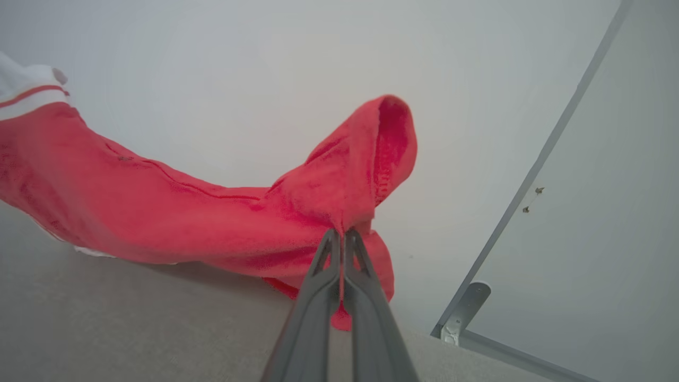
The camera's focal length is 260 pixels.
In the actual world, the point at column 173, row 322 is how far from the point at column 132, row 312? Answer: 0.048 metres
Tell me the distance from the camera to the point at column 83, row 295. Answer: 0.282 metres
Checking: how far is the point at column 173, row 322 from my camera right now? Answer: 0.275 metres
